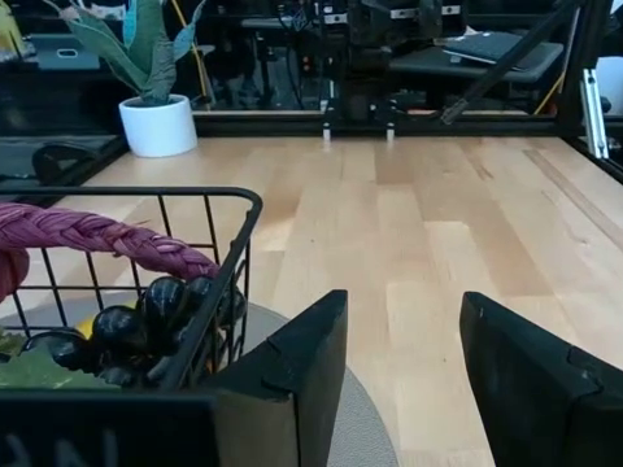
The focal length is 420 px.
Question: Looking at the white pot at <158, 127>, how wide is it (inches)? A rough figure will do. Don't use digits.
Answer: Four inches.

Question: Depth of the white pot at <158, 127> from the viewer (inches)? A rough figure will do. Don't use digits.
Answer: Twenty-seven inches.

